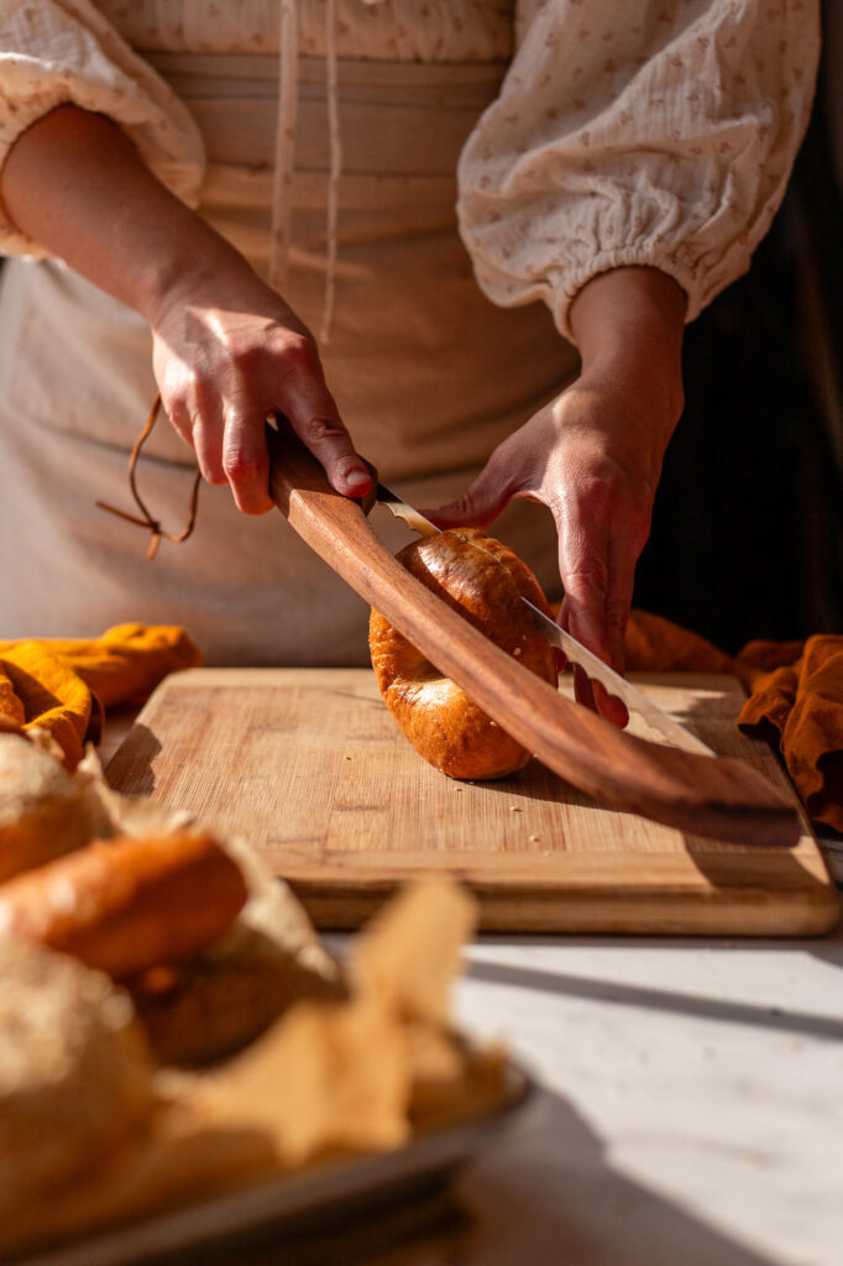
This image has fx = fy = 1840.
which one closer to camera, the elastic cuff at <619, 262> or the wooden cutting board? The wooden cutting board
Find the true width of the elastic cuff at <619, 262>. 0.074 m
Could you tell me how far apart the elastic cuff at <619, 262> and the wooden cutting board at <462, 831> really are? 0.337 m
